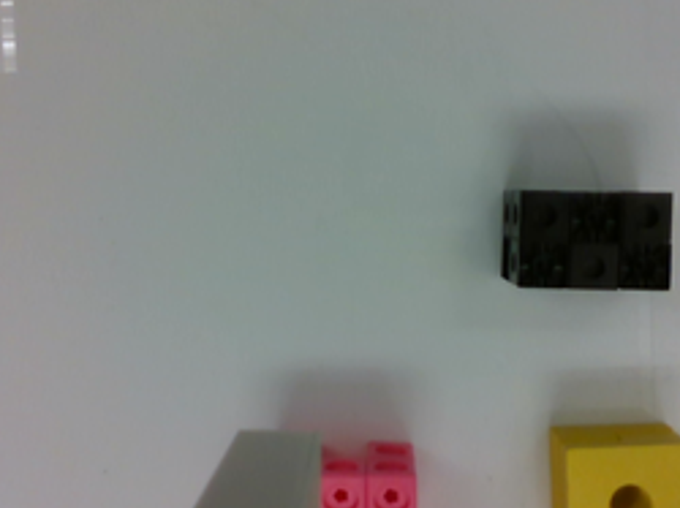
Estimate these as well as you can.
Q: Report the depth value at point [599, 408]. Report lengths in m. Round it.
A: Roughly 0.36 meters.
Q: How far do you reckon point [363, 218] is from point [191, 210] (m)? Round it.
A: Around 0.07 meters.
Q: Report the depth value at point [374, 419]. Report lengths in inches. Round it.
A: It's about 14 inches away.
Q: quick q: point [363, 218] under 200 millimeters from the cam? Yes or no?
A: No
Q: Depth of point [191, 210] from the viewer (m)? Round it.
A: Approximately 0.36 meters.
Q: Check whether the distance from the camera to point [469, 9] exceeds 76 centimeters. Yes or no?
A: No
